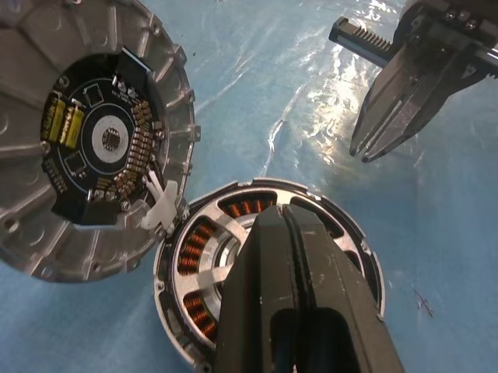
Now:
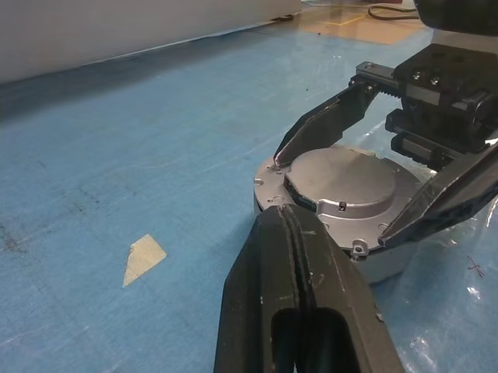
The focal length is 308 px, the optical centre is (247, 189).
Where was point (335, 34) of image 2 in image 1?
out of view
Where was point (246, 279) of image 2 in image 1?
on the gripper
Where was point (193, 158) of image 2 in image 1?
hidden
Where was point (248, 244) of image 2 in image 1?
on the gripper
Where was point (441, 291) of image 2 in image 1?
[399, 350]
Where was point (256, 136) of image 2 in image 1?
hidden
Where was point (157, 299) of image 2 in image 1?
out of view
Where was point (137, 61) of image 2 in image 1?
out of view
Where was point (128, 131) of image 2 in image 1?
out of view
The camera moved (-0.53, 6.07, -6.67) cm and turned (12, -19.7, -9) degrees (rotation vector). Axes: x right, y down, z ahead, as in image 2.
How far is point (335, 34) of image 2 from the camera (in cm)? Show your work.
Match in image 1: out of view, so can't triangulate
Estimated depth ≈ 64.0 cm
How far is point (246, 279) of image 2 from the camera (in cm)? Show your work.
Match in image 1: it moves with the camera, so can't triangulate
Estimated depth ≈ 6.6 cm
